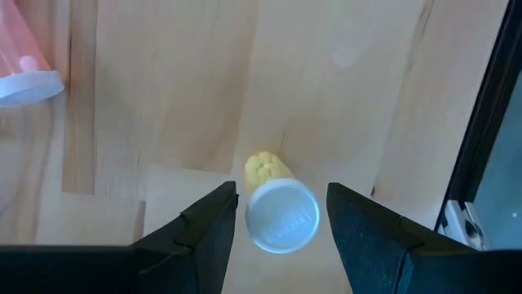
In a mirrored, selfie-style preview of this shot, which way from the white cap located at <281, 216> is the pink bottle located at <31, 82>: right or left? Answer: right
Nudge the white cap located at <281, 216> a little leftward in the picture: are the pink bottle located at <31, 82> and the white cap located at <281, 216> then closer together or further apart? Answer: closer together
